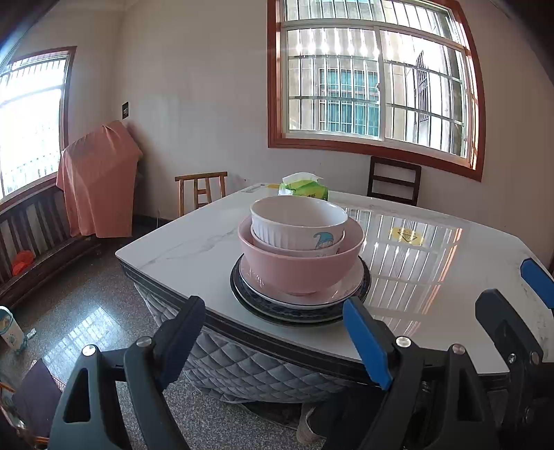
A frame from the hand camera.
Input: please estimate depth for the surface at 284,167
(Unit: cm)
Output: About 138.4 cm
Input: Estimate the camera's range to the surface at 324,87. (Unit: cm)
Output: About 120.7 cm
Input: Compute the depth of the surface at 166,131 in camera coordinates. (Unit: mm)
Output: About 1612 mm
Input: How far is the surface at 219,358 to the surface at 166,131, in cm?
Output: About 194.9 cm
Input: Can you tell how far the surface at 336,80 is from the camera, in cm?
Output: About 114.9 cm
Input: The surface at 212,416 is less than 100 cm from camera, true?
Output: Yes
